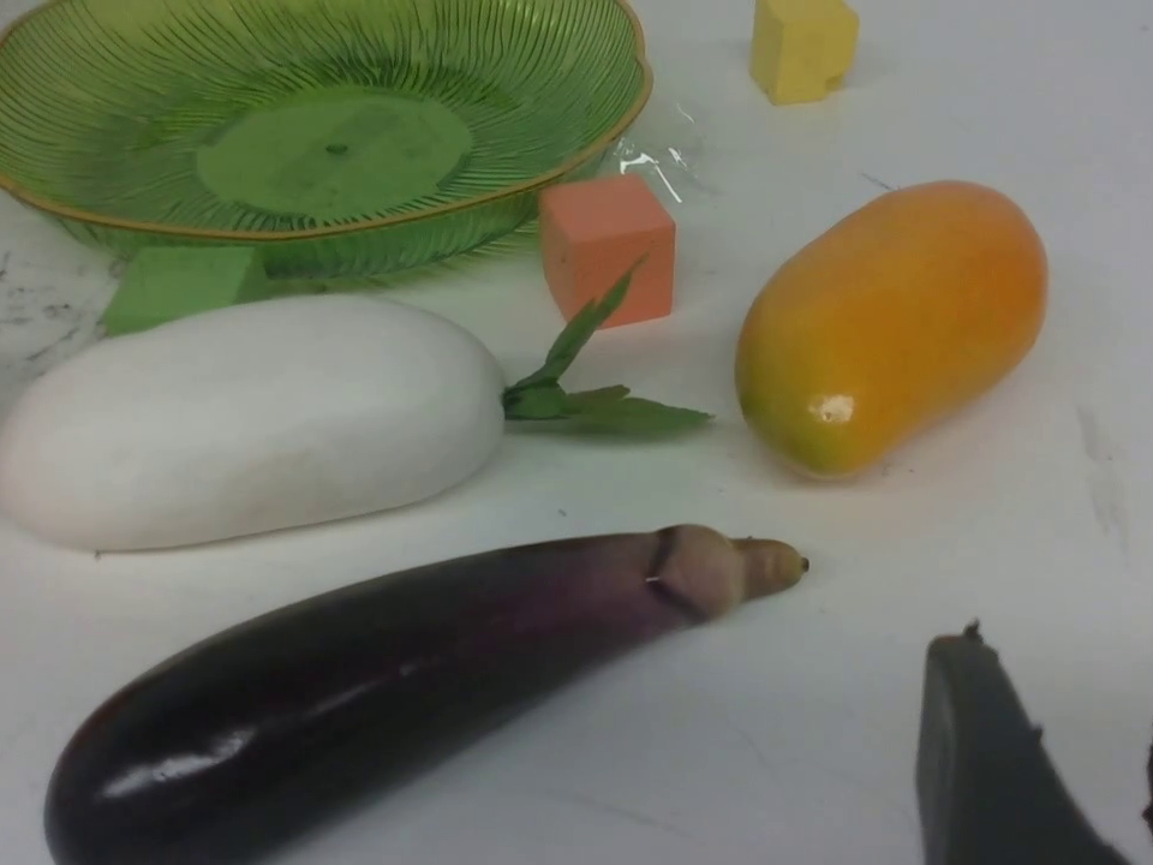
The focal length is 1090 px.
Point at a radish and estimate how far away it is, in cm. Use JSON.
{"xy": [281, 412], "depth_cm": 25.8}
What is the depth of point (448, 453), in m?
0.279
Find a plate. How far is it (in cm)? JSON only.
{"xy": [346, 133], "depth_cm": 44.4}
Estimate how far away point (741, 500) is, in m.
0.299
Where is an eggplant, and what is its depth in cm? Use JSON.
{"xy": [303, 710], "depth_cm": 19.9}
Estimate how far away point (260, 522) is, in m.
0.273
